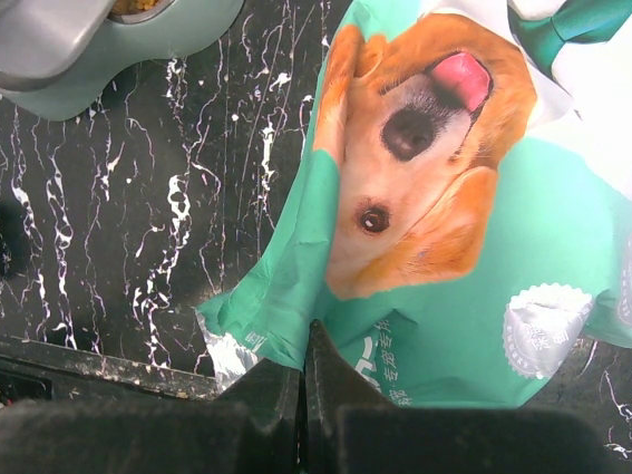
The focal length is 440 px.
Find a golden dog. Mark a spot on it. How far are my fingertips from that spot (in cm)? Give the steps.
Where the fingertips would meet: pixel (305, 330), depth ≈ 14.9 cm
Golden dog: pixel (424, 110), depth ≈ 15.9 cm
Forward = object depth − fingertip depth = 15.9 − 14.9 = 1.0 cm
Right of the fingertips ≈ 4.3 cm
Down from the fingertips ≈ -7.9 cm
Total distance = √(forward² + right² + down²) = √(1.0² + 4.3² + (-7.9)²) = 9.0 cm
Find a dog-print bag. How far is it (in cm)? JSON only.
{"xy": [470, 223], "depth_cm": 15.4}
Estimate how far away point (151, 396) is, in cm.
48.5
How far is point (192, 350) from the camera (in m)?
0.453
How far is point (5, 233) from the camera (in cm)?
52.2
